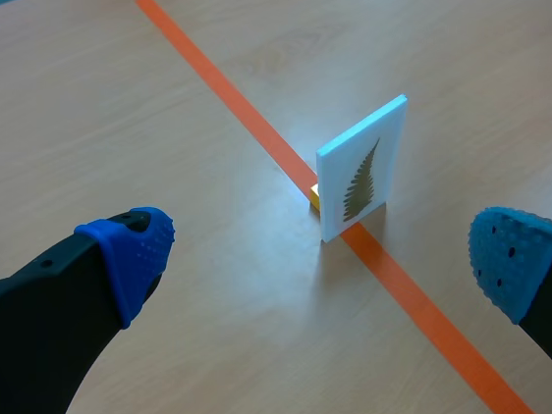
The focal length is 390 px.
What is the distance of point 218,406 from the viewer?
0.779 feet

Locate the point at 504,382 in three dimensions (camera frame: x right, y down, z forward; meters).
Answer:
(0.141, 0.109, 0.231)

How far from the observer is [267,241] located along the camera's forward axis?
28.8 cm

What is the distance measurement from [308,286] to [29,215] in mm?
229

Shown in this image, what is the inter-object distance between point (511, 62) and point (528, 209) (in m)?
0.163

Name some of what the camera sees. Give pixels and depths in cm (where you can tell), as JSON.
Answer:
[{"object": "card", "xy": [362, 169], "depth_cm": 23.9}, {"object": "small yellow brick", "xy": [315, 197]}]

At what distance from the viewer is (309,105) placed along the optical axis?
0.349m

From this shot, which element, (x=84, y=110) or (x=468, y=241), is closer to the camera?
(x=468, y=241)

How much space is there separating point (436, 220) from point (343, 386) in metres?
0.138

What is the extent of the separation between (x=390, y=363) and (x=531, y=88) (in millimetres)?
282

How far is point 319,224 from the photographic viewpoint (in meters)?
0.292

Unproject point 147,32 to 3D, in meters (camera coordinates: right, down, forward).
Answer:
(-0.136, -0.186, 0.414)

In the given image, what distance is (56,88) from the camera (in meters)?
0.382

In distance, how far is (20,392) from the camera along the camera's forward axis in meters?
0.066

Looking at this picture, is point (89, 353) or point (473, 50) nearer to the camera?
point (89, 353)

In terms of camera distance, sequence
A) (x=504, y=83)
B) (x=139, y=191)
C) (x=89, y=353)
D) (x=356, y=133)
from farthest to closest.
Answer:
(x=504, y=83)
(x=139, y=191)
(x=356, y=133)
(x=89, y=353)

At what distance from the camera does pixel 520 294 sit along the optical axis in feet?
0.292

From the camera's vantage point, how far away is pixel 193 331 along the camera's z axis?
26.1 cm
